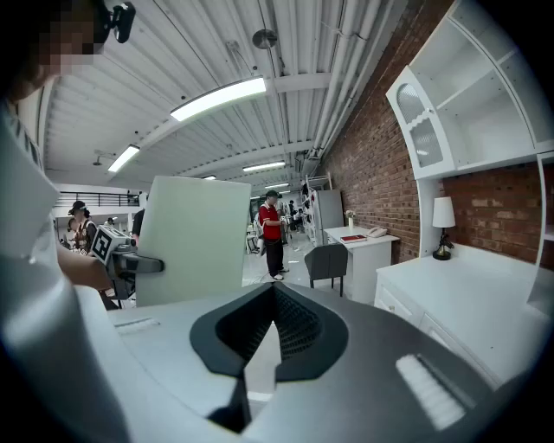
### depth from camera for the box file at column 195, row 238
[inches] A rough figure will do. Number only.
9

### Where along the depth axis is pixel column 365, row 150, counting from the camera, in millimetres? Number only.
1450

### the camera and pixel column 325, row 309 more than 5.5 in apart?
no

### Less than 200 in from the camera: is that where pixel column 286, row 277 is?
yes

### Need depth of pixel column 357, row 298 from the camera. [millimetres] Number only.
1220

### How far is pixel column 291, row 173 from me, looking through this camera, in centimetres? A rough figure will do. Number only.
442

